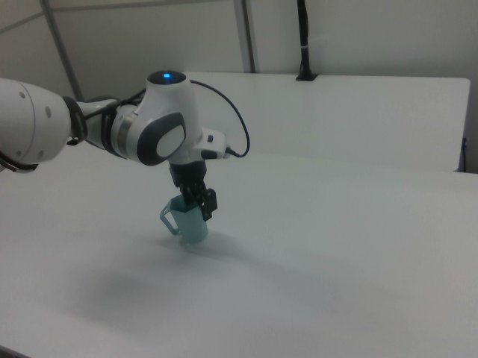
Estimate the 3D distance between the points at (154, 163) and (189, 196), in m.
0.267
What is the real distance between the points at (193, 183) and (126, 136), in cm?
22.3
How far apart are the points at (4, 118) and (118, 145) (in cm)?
26.6
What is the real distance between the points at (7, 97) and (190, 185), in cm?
47.8
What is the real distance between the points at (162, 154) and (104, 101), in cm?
15.1
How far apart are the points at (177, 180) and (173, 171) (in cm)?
2.2
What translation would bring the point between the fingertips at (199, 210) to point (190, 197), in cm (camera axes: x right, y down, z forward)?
-2.2, -3.1, 1.0
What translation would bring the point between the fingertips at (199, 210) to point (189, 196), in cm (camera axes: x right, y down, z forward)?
-2.3, -3.2, 0.7
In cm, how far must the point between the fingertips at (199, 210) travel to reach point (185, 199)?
4.1
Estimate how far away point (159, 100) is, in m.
0.779
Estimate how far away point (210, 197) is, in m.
0.942
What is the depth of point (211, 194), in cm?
94.0
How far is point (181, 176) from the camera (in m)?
0.923
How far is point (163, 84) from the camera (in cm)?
78.1
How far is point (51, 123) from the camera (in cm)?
57.7
